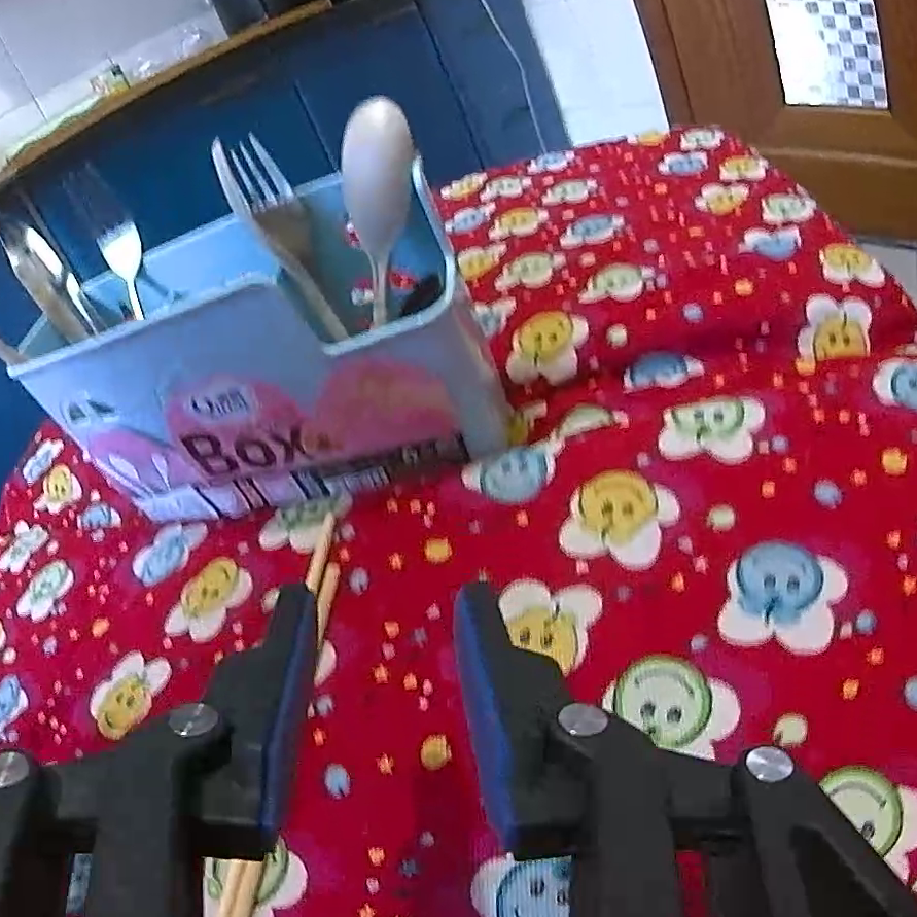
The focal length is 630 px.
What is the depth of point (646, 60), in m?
1.190
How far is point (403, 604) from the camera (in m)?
0.205
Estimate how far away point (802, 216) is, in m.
0.278
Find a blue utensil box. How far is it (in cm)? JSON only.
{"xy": [211, 408], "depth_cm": 23.4}
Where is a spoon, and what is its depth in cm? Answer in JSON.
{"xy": [377, 152], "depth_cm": 20.5}
